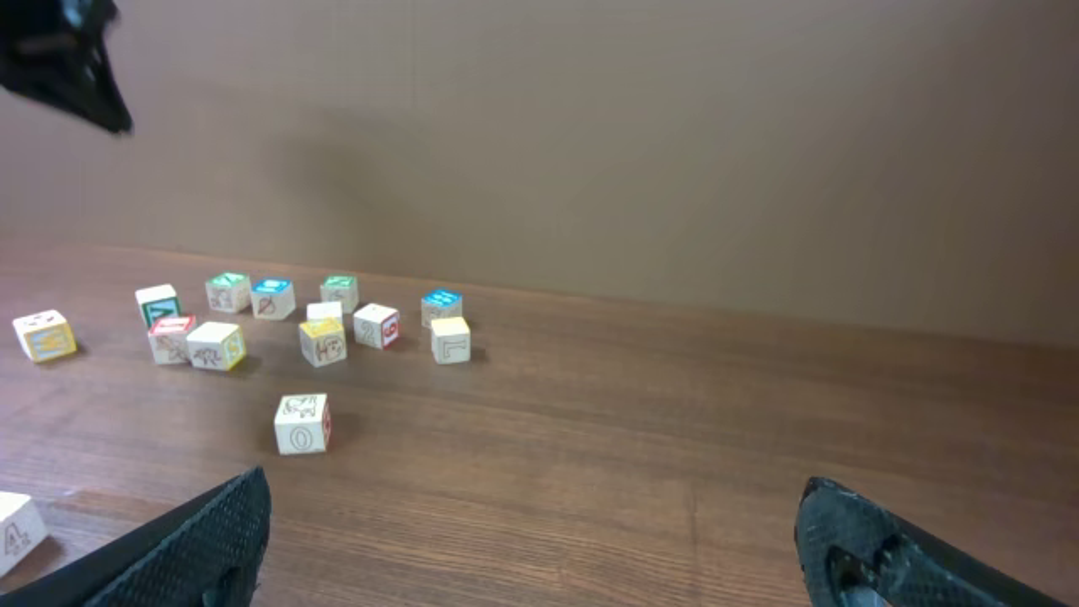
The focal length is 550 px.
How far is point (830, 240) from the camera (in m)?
0.575
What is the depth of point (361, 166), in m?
0.615
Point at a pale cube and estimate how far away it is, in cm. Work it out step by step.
Pixel: (450, 336)
Endpoints: (450, 319), (450, 363)
Apparent size = 363 - 319 = 44 px
True size ≈ 3.9 cm
Depth = focal length × true size / apparent size = 550 × 3.9 / 44 = 48.8 cm
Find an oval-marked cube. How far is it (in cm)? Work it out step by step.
Pixel: (42, 329)
Endpoints: (37, 314), (52, 358)
Apparent size = √((52 - 37)² + (358 - 314)²) = 46 px
True size ≈ 4.0 cm
Depth = focal length × true size / apparent size = 550 × 4.0 / 46 = 47.8 cm
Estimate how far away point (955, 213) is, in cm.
54.5
